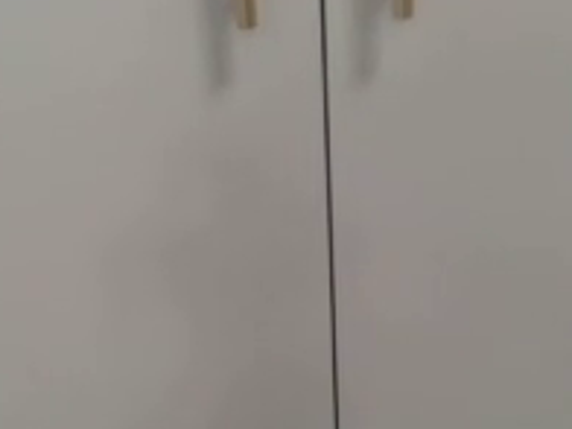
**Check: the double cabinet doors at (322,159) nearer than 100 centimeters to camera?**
yes

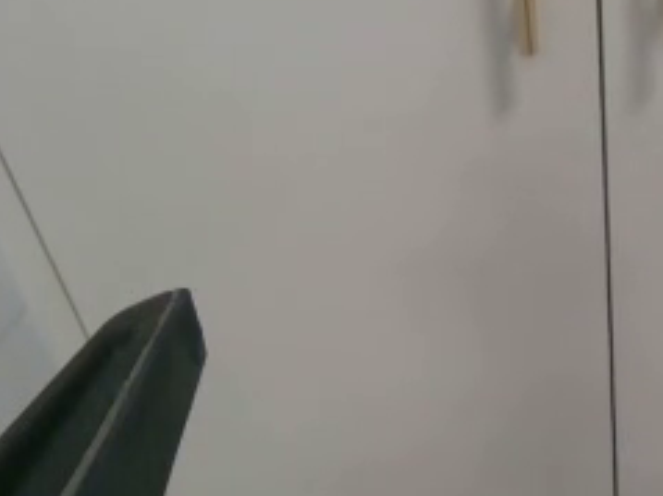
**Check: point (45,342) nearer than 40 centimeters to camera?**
no

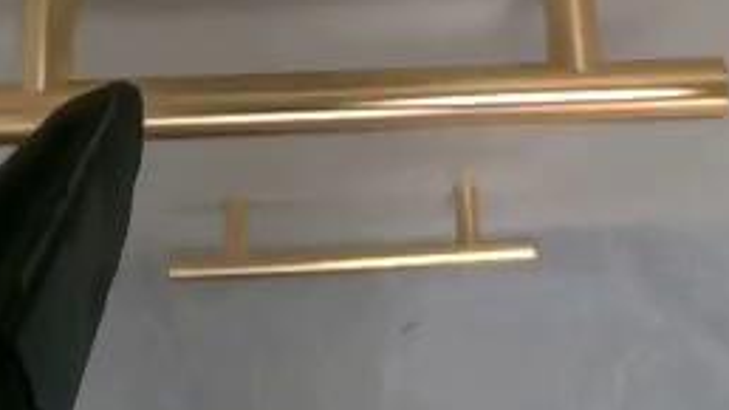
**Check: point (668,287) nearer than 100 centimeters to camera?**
yes

